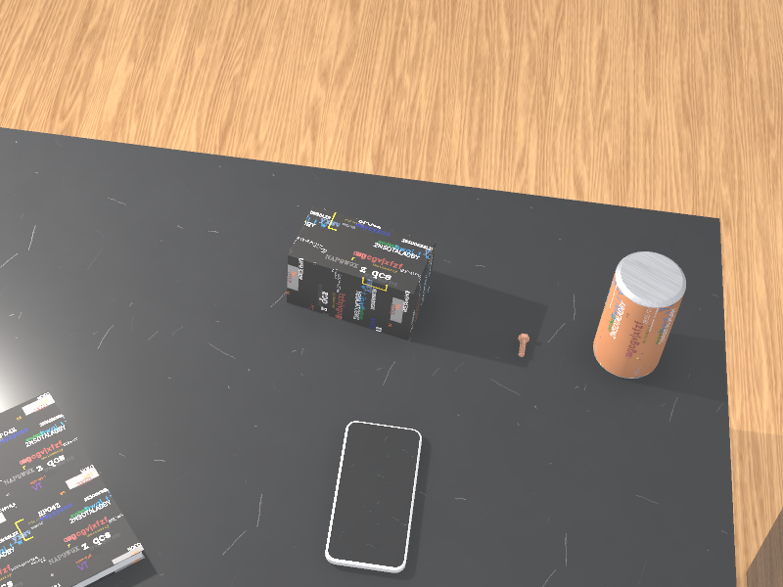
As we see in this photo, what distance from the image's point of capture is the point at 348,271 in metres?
1.402

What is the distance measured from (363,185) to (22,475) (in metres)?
0.483

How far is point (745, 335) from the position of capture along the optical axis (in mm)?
2466

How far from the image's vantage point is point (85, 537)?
4.187 ft

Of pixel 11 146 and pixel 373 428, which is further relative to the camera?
pixel 11 146

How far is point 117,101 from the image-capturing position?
8.830 feet

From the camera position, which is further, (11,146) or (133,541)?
(11,146)

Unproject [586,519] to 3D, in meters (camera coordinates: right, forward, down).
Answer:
(0.177, 1.342, 0.204)

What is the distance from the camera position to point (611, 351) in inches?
55.83

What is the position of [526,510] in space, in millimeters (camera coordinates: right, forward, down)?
(122, 1343, 197)

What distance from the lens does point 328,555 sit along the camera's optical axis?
1292 millimetres

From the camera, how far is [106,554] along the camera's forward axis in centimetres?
126.8

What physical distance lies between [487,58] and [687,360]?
1.470 meters

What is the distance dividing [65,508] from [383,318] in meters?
0.352

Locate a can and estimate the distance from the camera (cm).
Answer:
(638, 314), 136.0 cm

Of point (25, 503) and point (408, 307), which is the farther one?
point (408, 307)

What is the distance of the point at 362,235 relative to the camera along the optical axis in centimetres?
143.1

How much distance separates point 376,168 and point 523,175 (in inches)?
10.37
